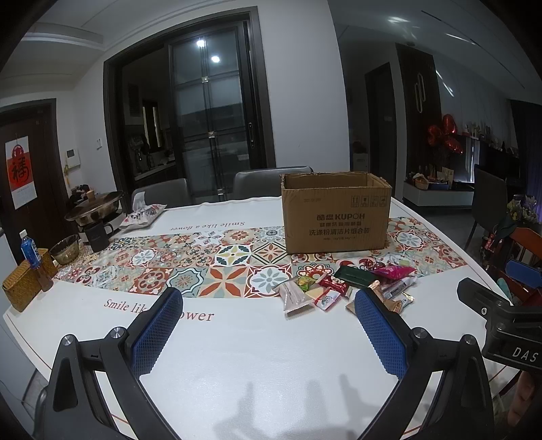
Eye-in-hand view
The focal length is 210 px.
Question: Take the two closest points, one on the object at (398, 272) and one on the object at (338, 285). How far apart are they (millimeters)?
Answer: ~54 millimeters

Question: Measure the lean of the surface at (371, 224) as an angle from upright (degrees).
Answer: ~1°

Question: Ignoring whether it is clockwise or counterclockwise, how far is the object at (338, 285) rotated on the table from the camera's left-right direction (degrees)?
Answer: ~45°

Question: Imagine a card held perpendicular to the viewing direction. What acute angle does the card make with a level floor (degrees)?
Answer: ~66°

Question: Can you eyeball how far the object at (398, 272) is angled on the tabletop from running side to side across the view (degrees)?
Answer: ~17°

